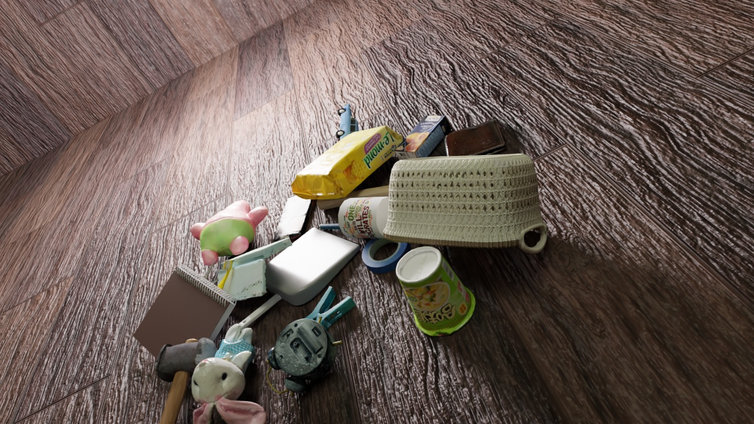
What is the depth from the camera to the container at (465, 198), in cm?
84.4
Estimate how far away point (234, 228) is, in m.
1.19
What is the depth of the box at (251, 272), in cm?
105.5
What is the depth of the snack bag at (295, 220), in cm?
120.9
